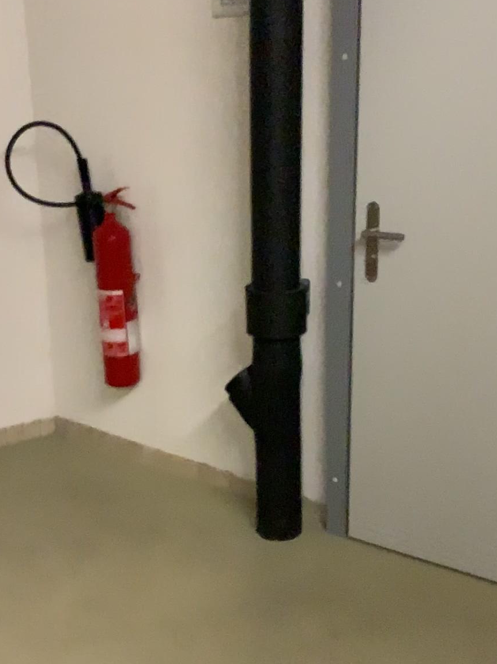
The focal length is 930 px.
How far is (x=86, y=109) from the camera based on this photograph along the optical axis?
3421mm

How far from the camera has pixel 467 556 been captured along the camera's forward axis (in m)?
2.76

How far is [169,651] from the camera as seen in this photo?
2.43 m

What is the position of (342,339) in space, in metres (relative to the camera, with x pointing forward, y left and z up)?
(2.94, -0.30, -0.02)

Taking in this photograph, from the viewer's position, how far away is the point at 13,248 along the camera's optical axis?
368 cm

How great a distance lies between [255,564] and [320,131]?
1.34 m

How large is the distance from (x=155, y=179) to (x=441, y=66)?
46.3 inches

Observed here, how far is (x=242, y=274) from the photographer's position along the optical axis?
3100mm

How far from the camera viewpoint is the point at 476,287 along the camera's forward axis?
2.55 meters

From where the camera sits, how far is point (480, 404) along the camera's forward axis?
8.61 feet

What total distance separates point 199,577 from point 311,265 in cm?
102

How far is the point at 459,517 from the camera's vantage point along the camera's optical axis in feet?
9.01

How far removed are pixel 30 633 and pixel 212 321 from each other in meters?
1.23

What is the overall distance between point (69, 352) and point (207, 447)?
30.8 inches

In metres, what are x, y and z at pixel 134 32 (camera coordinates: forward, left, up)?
(3.18, 0.39, 1.02)

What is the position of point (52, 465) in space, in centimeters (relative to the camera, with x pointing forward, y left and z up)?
(358, 76, -52)

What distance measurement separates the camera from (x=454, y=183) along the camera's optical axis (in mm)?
2518
